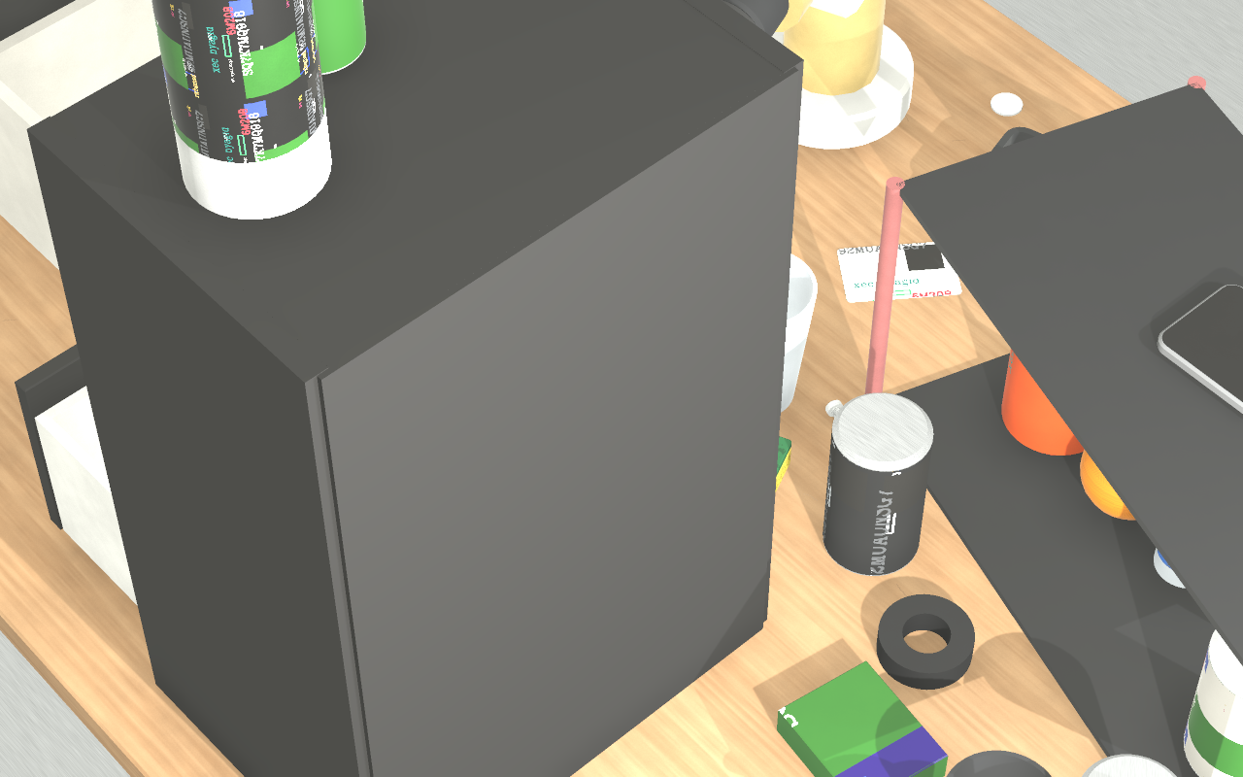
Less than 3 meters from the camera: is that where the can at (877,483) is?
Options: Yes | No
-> Yes
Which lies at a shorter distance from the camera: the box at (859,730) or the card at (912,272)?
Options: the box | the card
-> the box
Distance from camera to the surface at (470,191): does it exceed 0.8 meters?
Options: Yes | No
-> Yes
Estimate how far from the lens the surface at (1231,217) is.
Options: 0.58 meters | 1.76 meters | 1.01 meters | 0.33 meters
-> 1.76 meters
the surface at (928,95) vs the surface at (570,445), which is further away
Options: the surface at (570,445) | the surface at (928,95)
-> the surface at (928,95)
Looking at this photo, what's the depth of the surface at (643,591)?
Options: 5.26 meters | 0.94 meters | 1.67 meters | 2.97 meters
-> 1.67 meters
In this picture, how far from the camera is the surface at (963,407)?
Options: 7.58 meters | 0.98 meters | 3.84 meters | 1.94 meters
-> 1.94 meters
